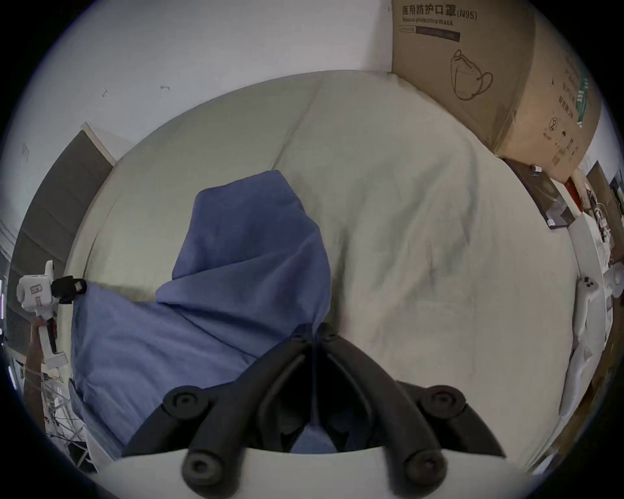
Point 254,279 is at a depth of 5.8 inches.
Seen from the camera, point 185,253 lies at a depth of 6.5 inches.
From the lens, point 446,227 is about 5.8 inches away.
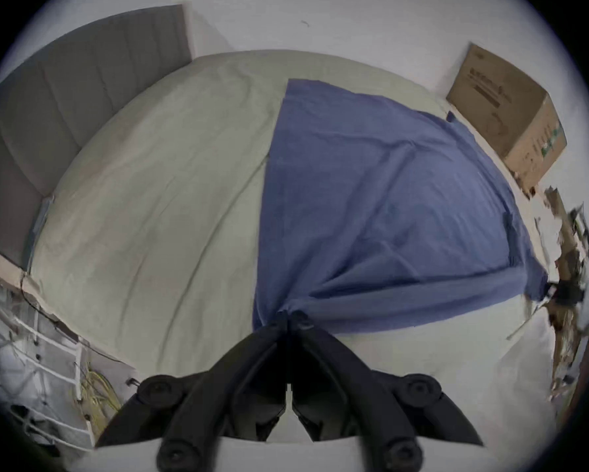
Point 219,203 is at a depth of 6.3 inches.
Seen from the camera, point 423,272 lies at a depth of 6.4 inches.
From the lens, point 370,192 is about 7.7 inches away.
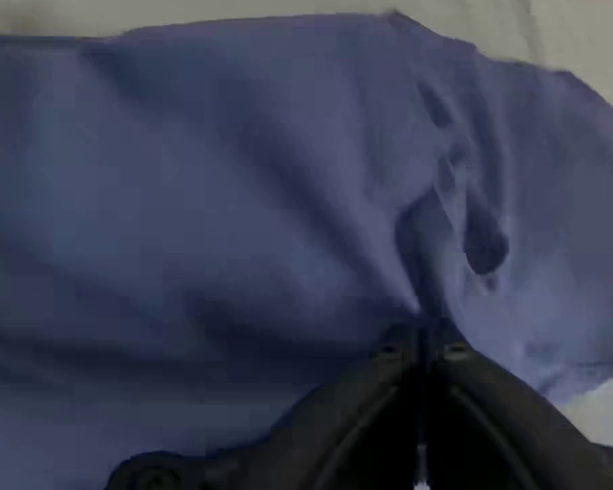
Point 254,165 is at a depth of 4.4 inches.
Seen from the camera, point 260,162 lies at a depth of 4.4 inches.
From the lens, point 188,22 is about 5.1 inches away.
